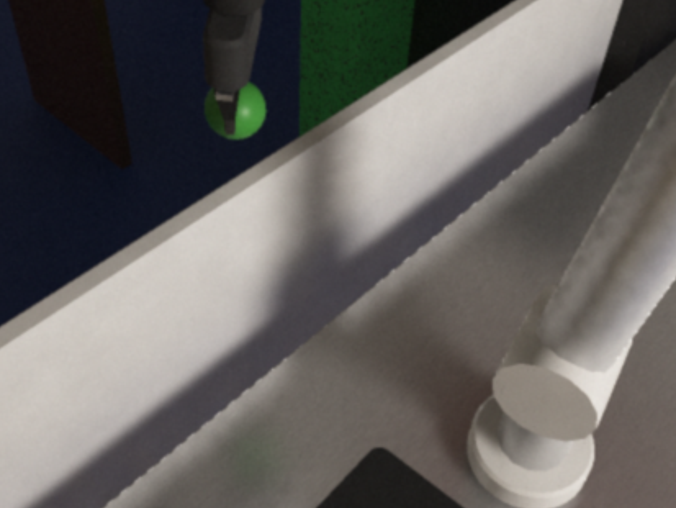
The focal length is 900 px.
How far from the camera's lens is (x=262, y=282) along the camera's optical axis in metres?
1.095

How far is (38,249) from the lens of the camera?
2.261 m

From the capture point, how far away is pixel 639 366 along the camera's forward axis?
3.516 feet

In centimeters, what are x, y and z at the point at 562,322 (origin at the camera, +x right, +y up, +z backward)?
(19.5, -5.9, -77.0)

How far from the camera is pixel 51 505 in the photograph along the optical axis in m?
1.020

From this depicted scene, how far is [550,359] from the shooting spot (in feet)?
2.592

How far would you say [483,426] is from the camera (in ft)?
3.178

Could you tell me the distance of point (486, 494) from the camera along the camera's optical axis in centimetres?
95.5

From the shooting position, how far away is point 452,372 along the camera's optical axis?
105.6 centimetres

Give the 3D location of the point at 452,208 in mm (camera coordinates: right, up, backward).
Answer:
(183, 72, -1420)

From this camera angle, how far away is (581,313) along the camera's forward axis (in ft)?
2.436
